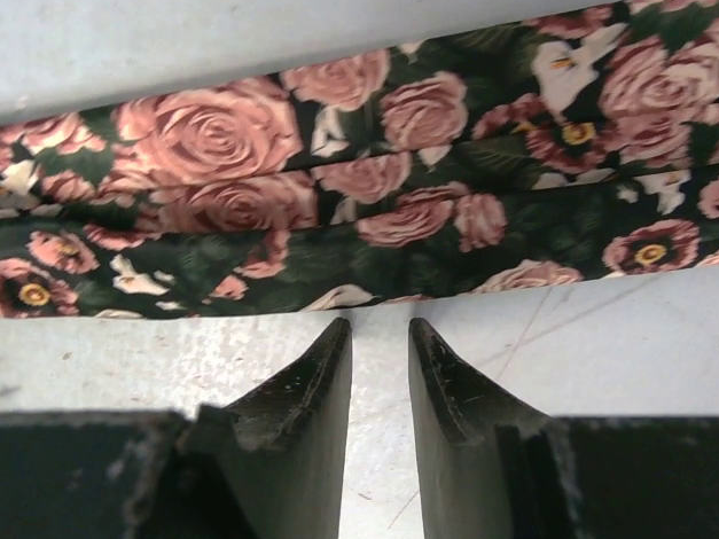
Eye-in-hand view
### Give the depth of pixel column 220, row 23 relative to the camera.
Close to 4.2 in.

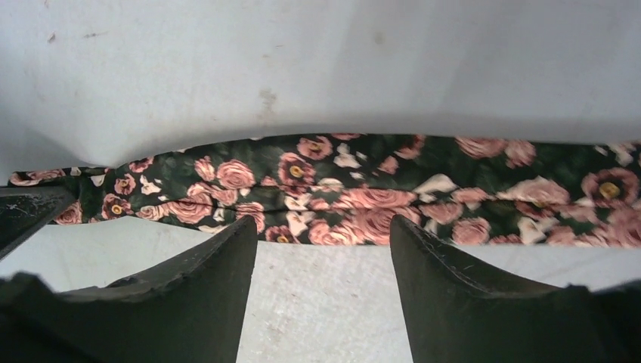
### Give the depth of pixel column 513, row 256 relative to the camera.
Close to 7.5 in.

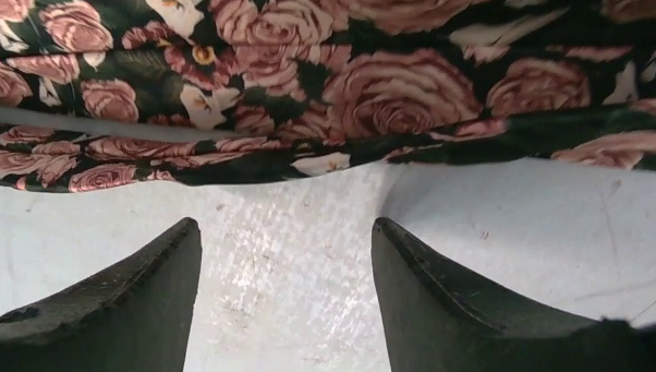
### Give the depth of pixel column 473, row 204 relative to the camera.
Close to 5.6 in.

